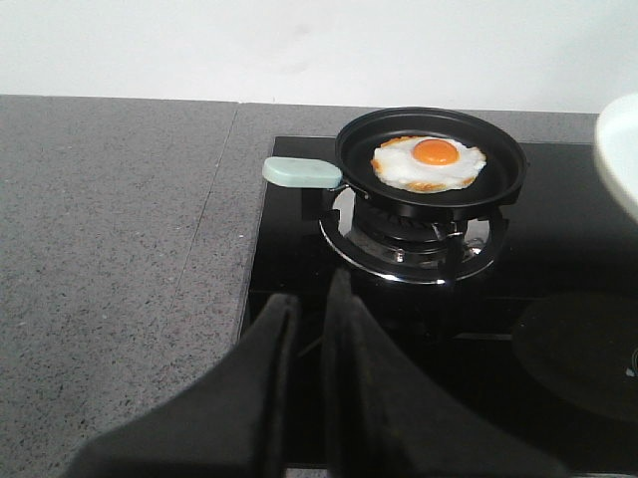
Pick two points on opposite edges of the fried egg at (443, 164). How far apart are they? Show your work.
Actual span ≈ 10.1 cm
Edge pixels: (372, 164), (484, 164)
Span in pixels = 484 - 372 = 112 px
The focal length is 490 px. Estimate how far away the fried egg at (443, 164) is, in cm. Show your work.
Distance = focal length * actual span / span in pixels = 490 * 10.1 / 112 = 44.2 cm
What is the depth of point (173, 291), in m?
0.411
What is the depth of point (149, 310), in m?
0.394
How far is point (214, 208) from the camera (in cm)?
50.3
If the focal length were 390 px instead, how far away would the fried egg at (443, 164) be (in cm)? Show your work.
Distance = focal length * actual span / span in pixels = 390 * 10.1 / 112 = 35.2 cm
